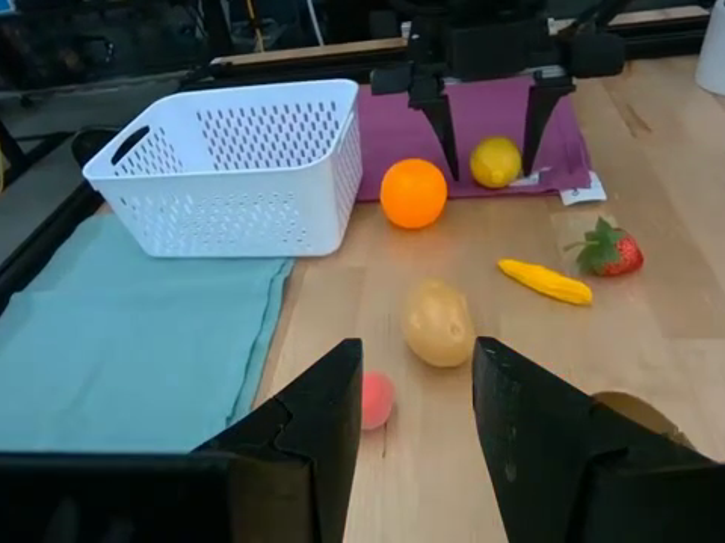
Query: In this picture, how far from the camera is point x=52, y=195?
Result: Around 2248 millimetres
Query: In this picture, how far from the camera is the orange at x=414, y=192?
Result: Around 365 millimetres
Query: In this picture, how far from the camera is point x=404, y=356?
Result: Around 298 millimetres
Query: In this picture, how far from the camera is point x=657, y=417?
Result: Around 201 millimetres
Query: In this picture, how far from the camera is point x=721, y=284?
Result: Around 301 millimetres
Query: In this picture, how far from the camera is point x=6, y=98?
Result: Around 3340 millimetres
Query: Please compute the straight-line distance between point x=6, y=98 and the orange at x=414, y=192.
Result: Around 4000 millimetres
